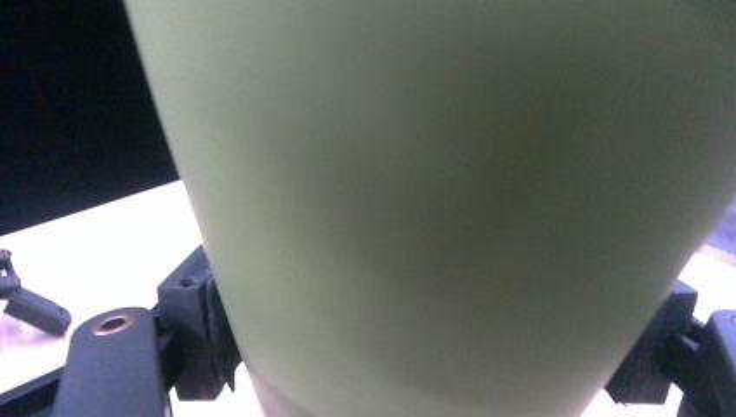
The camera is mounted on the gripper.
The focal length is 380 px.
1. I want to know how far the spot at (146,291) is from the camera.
approx. 12.3 inches
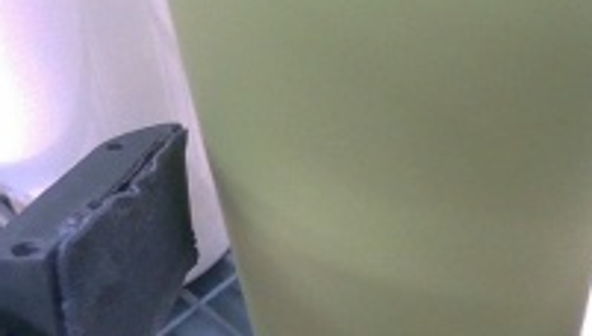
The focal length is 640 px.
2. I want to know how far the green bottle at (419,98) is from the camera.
approx. 2.3 inches
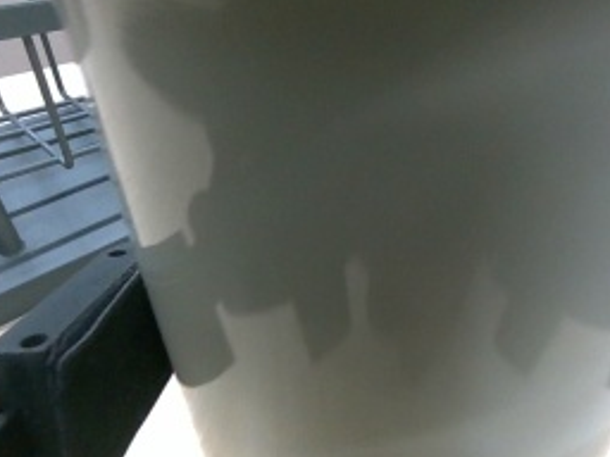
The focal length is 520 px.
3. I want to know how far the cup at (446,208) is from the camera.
approx. 1.8 inches
